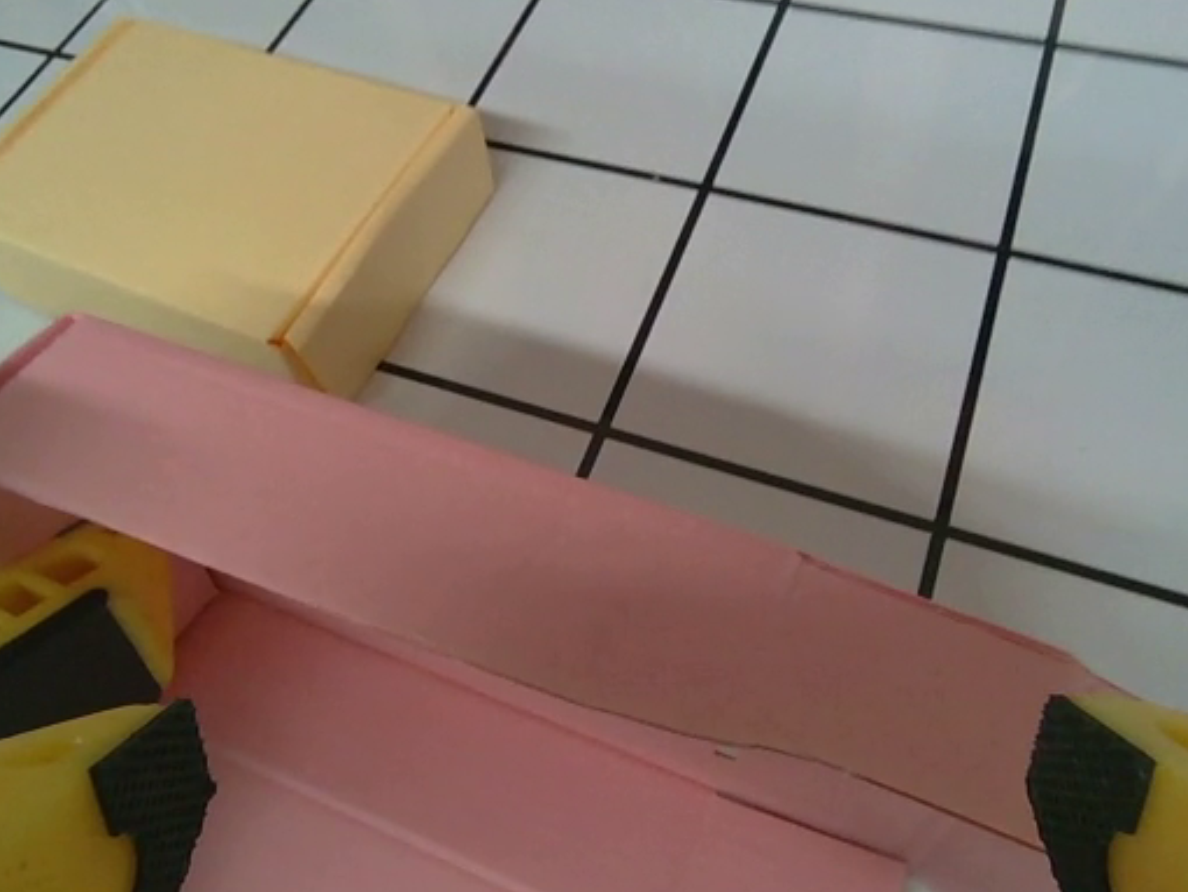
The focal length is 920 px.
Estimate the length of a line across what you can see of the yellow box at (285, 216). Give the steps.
Physical span ≈ 15.8 cm
Edges: (2, 136), (444, 262)
Span in the image = sqrt((444 - 2)^2 + (262 - 136)^2) = 460 px
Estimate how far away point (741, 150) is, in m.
0.33
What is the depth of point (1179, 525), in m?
0.24
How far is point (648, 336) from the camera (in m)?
0.29
